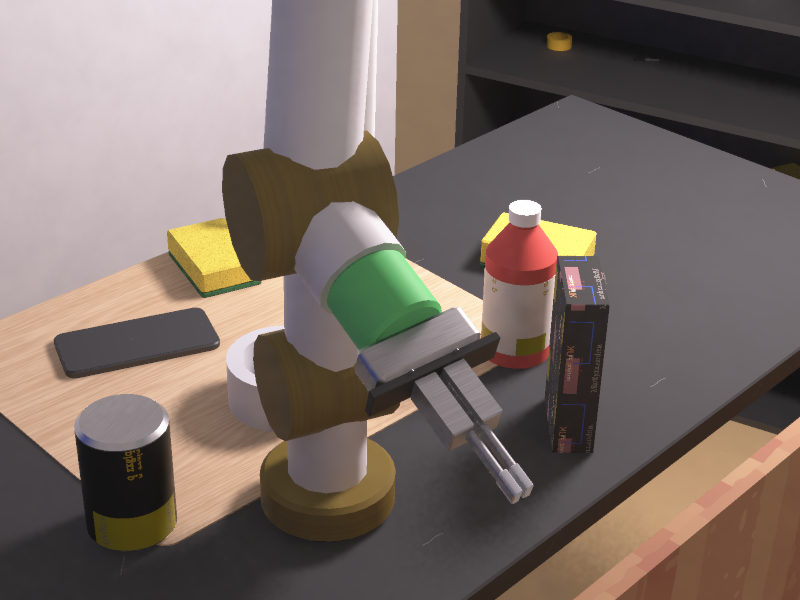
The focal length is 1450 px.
### Would you say the bottle near (520, 288) sits under 1 metre away from the camera? Write 1 for yes and 0 for no.
0

### For my depth test, please say which of the phone near (135, 342) and pixel (353, 426) is the farther object. Reply in plain English.
When the phone near (135, 342) and pixel (353, 426) are compared by camera distance, the farther is the phone near (135, 342).

### how far apart the bottle near (520, 288) and the sponge near (208, 258)
Reply in plain English.
The distance from the bottle near (520, 288) to the sponge near (208, 258) is 0.35 metres.

### What's nearer the camera in this picture, pixel (584, 246) or the box near (576, 353)? Reply in plain English.
Looking at pixel (584, 246) and the box near (576, 353), the camera sits closer to the box near (576, 353).

### Estimate, in the real 3D scene, the distance from the phone near (135, 342) to the box near (576, 353). Reply in plain English.
The vector from the phone near (135, 342) to the box near (576, 353) has a length of 0.45 metres.

